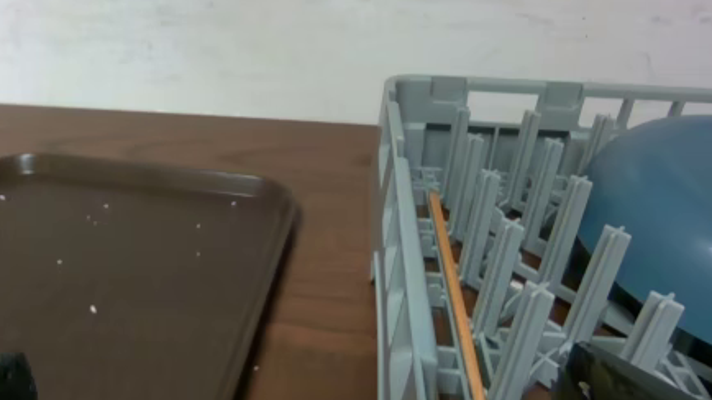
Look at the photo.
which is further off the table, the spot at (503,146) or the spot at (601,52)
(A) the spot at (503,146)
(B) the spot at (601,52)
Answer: (B) the spot at (601,52)
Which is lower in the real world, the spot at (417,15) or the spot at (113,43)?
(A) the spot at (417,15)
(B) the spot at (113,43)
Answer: (B) the spot at (113,43)
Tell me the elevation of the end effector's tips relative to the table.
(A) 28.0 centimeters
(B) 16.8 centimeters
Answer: (B) 16.8 centimeters
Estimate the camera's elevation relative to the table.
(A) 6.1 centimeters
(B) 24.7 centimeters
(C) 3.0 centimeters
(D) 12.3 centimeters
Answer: (B) 24.7 centimeters
